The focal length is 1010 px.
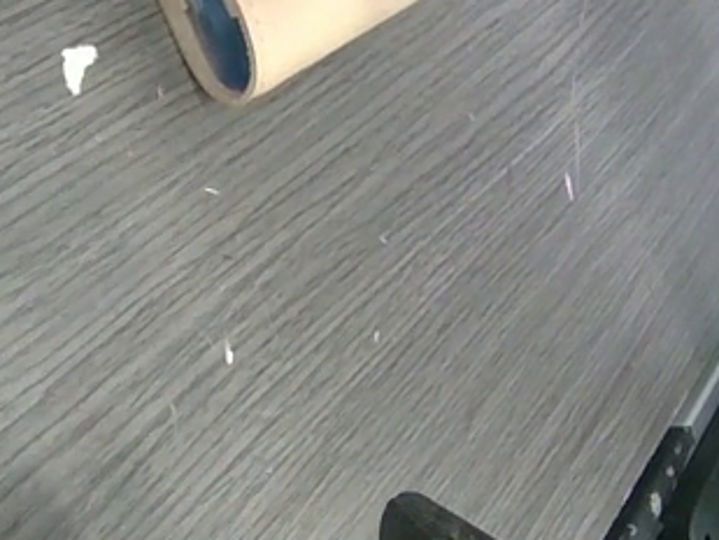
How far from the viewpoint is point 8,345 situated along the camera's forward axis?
0.160 metres

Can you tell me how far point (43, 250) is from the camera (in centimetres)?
16.8

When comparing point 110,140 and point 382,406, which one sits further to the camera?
point 382,406

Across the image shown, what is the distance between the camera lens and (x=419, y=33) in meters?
0.272

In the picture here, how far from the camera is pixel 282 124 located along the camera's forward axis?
22.4 centimetres

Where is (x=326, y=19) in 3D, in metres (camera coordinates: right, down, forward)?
(-0.008, -0.050, 0.210)

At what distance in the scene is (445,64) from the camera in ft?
0.917

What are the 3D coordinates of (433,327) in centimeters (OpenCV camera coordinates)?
(1.7, 1.5, 26.0)

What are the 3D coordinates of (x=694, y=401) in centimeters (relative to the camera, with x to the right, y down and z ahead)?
(11.8, 4.9, 39.0)

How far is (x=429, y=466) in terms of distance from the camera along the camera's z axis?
0.823ft

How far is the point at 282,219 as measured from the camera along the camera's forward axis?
220 millimetres

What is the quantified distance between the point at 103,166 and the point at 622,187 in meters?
0.217

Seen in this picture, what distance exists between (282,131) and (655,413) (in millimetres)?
192

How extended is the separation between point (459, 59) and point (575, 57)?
0.069 metres

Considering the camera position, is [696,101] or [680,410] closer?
[680,410]

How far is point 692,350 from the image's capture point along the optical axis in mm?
388

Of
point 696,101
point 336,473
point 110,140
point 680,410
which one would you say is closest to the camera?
point 110,140

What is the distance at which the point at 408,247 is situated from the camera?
25.5cm

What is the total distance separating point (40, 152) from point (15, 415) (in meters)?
0.046

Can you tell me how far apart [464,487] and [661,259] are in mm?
147

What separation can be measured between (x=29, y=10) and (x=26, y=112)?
19mm

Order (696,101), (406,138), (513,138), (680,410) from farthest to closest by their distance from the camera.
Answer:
(696,101) → (680,410) → (513,138) → (406,138)

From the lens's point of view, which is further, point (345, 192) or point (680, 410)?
point (680, 410)
